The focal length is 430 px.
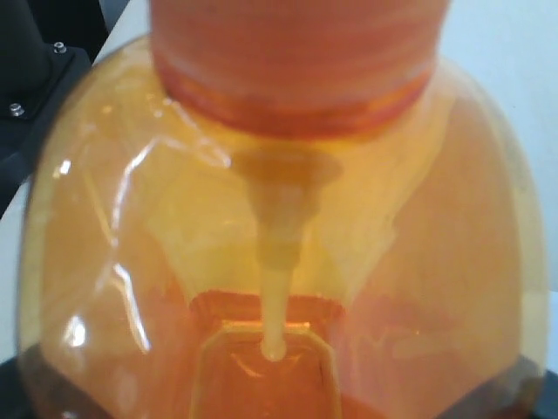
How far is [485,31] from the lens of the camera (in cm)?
45.5

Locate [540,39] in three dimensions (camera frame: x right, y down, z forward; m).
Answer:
(0.276, -0.159, 0.455)

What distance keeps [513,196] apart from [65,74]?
36.7 centimetres

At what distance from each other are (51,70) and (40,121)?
0.055m

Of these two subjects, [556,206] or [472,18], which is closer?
[556,206]

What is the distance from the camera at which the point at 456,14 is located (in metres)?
0.468

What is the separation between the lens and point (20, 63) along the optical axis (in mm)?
322

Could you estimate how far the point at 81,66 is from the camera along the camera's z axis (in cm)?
37.2

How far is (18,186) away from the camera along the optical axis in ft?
1.033

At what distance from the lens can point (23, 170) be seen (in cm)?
31.6

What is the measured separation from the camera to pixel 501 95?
1.286 ft

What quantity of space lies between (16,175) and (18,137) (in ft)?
0.090

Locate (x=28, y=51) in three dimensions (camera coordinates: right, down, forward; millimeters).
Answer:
(-186, -104, 324)

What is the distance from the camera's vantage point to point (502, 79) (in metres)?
0.407

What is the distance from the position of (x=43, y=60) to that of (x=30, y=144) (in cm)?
7.3

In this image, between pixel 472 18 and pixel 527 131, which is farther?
pixel 472 18

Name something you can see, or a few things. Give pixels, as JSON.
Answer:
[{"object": "bottle", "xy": [279, 218]}]
